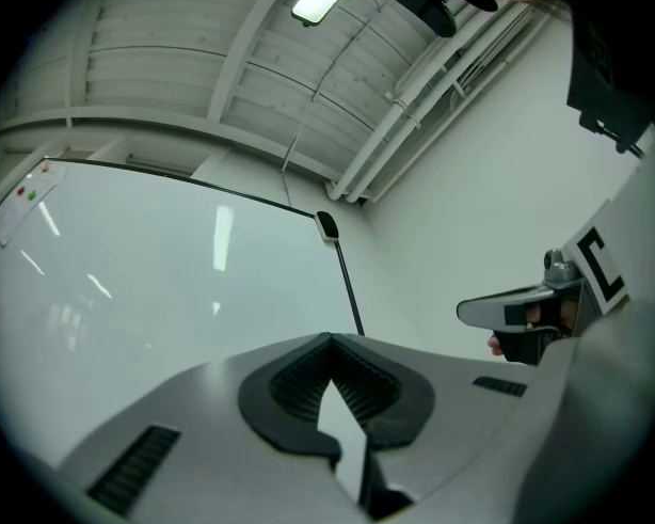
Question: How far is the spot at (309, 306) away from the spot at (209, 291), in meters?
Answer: 0.21 meters or so.

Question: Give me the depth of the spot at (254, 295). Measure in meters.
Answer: Its depth is about 0.31 meters.

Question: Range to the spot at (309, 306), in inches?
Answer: Approximately 14 inches.

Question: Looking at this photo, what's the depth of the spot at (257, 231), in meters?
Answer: It's roughly 0.40 meters from the lens.

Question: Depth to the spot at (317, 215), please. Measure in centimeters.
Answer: Somewhere near 55 centimeters.

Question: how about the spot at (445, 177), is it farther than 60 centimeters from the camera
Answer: Yes

